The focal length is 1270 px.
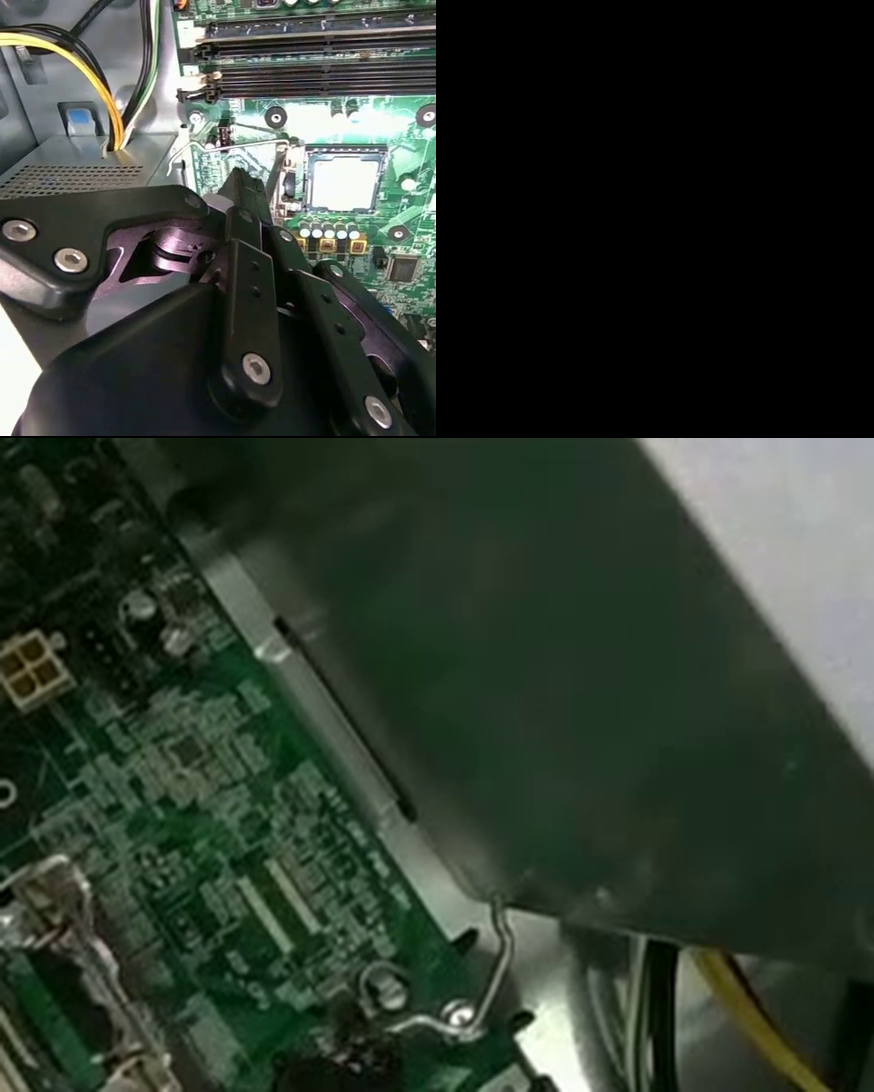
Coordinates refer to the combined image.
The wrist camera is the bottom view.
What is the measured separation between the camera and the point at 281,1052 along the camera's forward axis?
221 millimetres

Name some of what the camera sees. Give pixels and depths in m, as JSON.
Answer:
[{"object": "thin metal lever", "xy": [497, 968], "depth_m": 0.239}]

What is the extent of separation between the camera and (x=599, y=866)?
15.9 centimetres

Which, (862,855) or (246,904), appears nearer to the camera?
(862,855)

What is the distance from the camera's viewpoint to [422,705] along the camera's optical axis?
18.7 cm

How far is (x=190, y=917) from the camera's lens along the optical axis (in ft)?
0.718

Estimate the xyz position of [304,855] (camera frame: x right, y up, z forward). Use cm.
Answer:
(-2.4, -1.6, 22.4)

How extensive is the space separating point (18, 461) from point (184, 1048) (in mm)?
106

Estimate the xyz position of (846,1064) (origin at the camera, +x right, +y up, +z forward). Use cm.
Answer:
(7.4, -5.4, 25.3)

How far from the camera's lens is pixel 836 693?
9.2 centimetres

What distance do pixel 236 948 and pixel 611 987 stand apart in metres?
0.070

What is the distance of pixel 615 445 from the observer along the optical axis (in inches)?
3.65

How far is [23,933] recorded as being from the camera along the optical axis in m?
0.211

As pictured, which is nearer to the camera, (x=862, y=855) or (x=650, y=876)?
(x=862, y=855)

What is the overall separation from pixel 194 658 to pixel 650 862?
4.15 inches

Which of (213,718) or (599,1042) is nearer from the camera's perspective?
(213,718)

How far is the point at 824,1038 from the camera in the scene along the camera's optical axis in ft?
0.836
